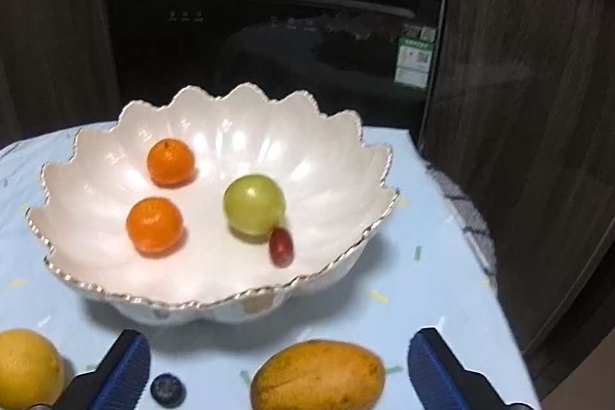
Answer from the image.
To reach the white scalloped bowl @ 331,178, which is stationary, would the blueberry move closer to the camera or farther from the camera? farther
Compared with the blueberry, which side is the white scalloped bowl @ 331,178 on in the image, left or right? right
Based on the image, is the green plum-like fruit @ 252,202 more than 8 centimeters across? no
